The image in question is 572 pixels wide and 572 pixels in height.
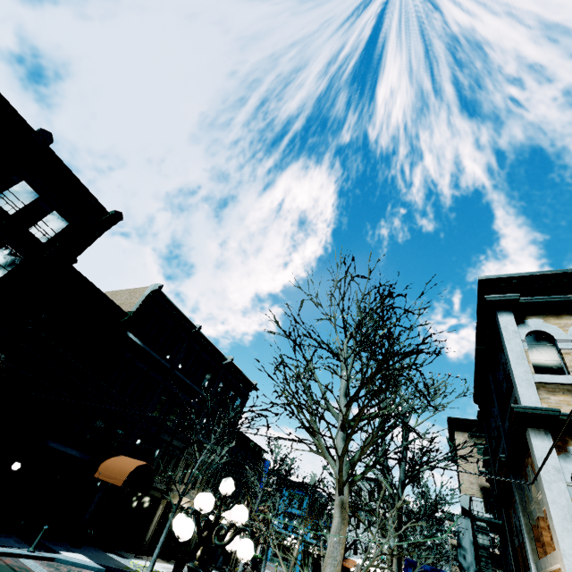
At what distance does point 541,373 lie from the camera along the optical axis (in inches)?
241

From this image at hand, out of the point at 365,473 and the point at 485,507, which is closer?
the point at 365,473

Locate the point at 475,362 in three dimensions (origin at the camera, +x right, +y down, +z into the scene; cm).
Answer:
(683, 275, 1029)

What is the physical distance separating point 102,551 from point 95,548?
576 mm

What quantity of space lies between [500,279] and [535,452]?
13.6ft

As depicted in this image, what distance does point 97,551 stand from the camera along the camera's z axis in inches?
622

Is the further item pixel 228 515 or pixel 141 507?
pixel 141 507

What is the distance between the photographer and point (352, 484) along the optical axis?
18.7 feet

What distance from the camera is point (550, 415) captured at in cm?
520

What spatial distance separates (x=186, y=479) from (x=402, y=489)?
17265 millimetres

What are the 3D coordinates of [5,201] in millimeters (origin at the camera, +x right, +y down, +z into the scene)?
(-12606, -3800, 12867)

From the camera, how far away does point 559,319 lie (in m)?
6.56

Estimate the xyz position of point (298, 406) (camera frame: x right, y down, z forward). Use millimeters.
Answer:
(277, 2568, 6109)

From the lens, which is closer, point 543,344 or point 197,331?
point 543,344

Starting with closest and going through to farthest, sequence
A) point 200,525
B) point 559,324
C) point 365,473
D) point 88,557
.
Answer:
1. point 200,525
2. point 365,473
3. point 559,324
4. point 88,557

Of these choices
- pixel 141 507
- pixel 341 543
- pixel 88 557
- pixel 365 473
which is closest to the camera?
pixel 341 543

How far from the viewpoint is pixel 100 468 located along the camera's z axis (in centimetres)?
1544

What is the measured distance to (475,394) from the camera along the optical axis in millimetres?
11844

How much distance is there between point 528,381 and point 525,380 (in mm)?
56

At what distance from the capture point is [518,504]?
22.2 ft

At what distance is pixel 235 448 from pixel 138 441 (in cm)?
1136

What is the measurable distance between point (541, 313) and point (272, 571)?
1807 inches

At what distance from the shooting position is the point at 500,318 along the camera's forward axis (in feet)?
22.8
